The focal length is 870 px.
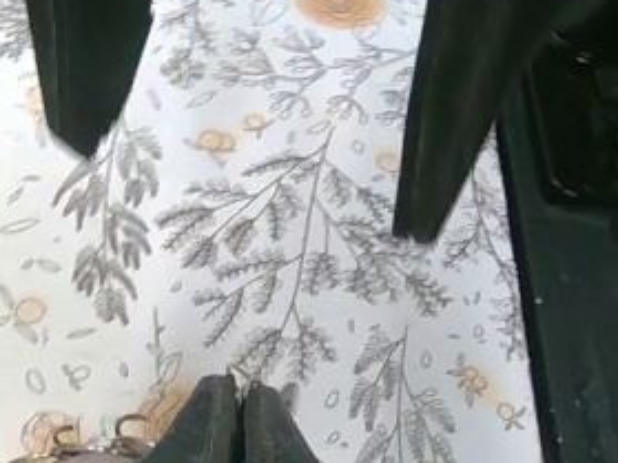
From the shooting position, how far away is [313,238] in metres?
0.313

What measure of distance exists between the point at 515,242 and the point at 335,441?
0.388 feet

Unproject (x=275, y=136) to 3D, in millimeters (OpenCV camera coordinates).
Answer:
(-13, -36, 340)

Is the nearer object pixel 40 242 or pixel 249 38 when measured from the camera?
pixel 40 242

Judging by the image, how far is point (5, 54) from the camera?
0.341m

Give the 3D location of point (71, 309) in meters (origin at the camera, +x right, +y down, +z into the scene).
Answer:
(-0.077, 0.025, 0.278)

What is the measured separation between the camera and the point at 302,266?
0.305 meters

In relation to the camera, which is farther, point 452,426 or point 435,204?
point 452,426

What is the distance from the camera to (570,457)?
0.920ft

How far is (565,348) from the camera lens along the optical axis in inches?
12.06

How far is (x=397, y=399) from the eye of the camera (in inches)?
11.02

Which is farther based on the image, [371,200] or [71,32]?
[371,200]

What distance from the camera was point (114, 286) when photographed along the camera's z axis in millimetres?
285

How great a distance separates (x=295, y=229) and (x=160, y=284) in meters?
0.055

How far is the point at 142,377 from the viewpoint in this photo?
26.7 centimetres

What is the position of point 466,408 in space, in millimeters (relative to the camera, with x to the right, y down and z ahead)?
(51, 58, 283)

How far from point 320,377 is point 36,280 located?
9.9 cm

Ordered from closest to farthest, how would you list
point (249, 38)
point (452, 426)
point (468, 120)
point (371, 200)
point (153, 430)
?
point (468, 120)
point (153, 430)
point (452, 426)
point (371, 200)
point (249, 38)

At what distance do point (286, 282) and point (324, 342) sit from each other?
26 millimetres

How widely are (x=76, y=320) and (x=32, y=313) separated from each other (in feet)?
0.047

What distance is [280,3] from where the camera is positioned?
1.278 feet

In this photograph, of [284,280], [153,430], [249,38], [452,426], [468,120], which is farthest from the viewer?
[249,38]

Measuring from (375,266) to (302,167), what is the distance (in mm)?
50
